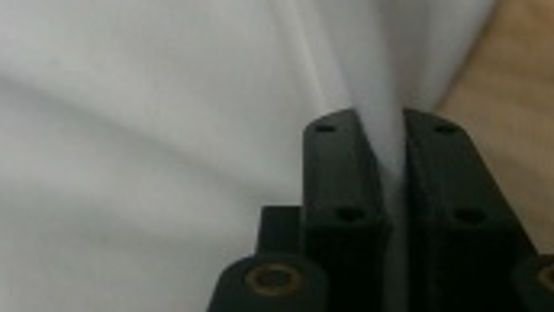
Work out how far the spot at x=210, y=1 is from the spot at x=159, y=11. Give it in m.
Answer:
0.010
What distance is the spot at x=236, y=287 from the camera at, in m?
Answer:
0.071
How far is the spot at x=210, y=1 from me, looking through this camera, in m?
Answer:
0.125
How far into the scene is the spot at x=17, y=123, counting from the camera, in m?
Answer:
0.124
